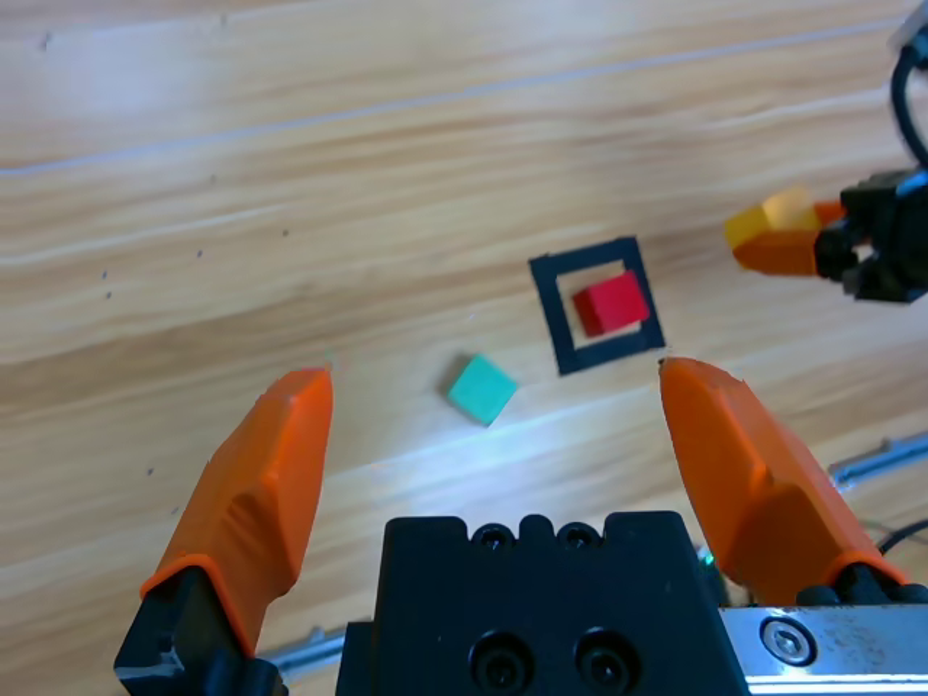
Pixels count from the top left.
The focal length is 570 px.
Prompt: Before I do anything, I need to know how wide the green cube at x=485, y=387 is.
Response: 4.0cm

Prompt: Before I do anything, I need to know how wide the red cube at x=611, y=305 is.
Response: 5.1cm

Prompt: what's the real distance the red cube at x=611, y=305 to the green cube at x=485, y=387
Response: 12.0cm

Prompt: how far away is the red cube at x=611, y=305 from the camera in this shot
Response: 44.8cm

